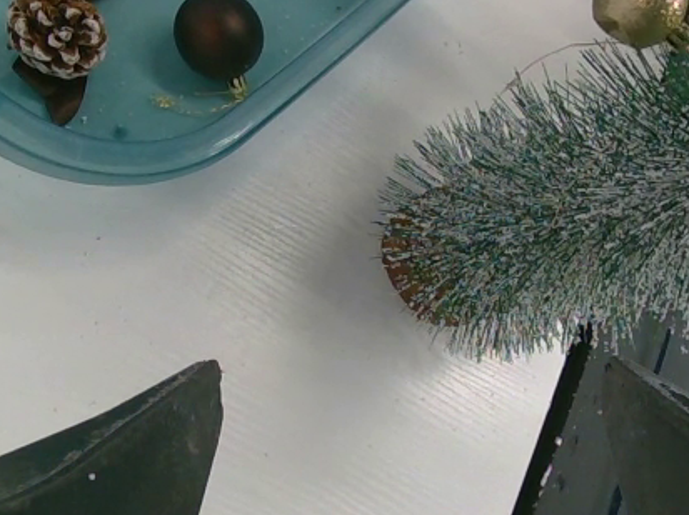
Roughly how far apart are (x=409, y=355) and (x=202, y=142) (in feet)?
0.575

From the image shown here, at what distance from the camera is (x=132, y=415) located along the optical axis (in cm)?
11.2

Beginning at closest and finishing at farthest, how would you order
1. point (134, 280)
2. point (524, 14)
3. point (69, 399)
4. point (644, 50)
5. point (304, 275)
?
point (644, 50)
point (69, 399)
point (134, 280)
point (304, 275)
point (524, 14)

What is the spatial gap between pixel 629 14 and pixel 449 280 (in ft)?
0.486

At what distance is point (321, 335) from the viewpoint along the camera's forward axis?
375 millimetres

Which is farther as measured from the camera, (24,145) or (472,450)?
(472,450)

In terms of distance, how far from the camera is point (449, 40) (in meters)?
0.464

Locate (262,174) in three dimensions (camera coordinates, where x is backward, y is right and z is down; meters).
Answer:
(-0.390, -0.047, -0.048)

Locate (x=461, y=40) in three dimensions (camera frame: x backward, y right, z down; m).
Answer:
(-0.468, 0.084, -0.154)

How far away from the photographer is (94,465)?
0.094m

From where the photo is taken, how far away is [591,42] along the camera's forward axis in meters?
0.514

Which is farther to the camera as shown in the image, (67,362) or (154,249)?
(154,249)

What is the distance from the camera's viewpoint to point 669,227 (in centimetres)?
21.7

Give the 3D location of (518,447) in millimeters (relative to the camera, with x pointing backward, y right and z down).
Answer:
(-398, 110, 121)

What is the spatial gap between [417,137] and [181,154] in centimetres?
18.9

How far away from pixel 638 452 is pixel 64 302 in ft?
0.958

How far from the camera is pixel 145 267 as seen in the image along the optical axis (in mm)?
354

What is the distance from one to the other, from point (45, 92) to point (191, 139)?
0.107 metres

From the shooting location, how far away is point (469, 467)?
383 millimetres

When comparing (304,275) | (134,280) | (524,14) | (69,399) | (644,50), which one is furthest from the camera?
(524,14)

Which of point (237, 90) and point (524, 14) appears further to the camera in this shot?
point (524, 14)

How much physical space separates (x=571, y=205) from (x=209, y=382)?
16.8cm

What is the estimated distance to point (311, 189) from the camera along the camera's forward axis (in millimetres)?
398
